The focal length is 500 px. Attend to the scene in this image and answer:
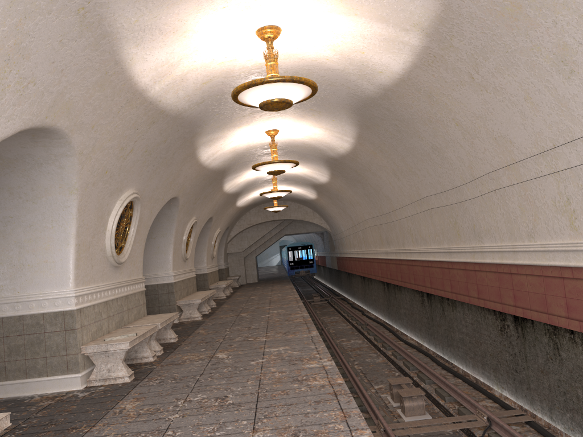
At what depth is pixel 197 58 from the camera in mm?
6089

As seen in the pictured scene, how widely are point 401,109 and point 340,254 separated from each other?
55.7 ft

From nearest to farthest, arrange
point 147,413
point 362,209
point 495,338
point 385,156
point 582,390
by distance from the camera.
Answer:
1. point 147,413
2. point 582,390
3. point 495,338
4. point 385,156
5. point 362,209

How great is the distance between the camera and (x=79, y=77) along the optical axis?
475 centimetres

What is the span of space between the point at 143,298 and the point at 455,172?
5.94 metres

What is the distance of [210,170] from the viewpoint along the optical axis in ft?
39.0

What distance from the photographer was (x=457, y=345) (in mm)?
9260

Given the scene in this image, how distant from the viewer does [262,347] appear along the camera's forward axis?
7.73m

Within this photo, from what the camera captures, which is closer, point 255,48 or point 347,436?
point 347,436

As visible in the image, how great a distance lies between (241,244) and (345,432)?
2210 centimetres

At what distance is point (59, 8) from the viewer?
3852mm

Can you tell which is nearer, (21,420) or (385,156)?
(21,420)

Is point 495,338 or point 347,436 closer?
point 347,436

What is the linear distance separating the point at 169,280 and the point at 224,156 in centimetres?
333

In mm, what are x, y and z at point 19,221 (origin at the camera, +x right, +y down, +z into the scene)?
(-3322, 31, 6170)

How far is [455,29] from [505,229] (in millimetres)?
2839

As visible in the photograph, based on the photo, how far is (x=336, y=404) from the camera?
456 centimetres

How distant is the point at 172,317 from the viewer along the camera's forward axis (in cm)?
893

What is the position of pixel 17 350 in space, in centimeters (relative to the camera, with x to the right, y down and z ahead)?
(-336, 163, 620)

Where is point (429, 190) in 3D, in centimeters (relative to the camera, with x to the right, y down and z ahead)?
(245, -50, 898)

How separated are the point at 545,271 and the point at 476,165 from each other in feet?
5.63

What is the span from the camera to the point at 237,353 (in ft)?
24.6

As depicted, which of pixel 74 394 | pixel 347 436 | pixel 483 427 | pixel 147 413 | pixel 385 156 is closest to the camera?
pixel 347 436
